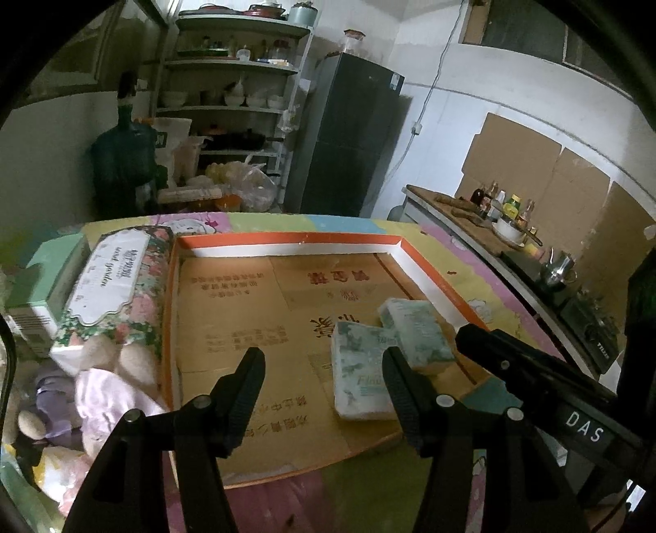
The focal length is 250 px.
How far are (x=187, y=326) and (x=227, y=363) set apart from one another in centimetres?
4.9

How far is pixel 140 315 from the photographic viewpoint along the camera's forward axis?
119 mm

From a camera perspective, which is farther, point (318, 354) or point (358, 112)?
point (358, 112)

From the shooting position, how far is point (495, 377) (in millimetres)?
219

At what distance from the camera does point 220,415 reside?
0.224ft

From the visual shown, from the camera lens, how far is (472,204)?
3.693ft

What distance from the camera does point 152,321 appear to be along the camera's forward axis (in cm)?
12.5

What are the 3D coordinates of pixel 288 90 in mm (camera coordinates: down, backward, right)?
(-1421, -1408, -270)

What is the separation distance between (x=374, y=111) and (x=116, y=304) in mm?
1978

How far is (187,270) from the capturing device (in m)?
0.228

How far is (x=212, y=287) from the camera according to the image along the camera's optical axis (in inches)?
8.79

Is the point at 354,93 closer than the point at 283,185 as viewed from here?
Yes

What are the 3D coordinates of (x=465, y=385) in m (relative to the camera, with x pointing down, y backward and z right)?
(0.097, -0.205, 0.137)

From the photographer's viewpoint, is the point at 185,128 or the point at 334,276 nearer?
the point at 334,276

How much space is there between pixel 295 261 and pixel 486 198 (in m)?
1.406

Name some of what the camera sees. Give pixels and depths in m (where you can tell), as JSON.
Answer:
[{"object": "shelf rack", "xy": [205, 108], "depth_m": 1.252}, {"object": "floral tissue box", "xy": [119, 282], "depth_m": 0.128}, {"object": "dark fridge", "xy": [349, 135], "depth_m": 1.618}, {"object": "orange-rimmed cardboard tray", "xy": [286, 239], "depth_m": 0.275}, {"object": "pale green box", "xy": [44, 267]}]

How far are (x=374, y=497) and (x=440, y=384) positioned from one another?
4.75 inches

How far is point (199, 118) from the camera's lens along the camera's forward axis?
138.3 centimetres
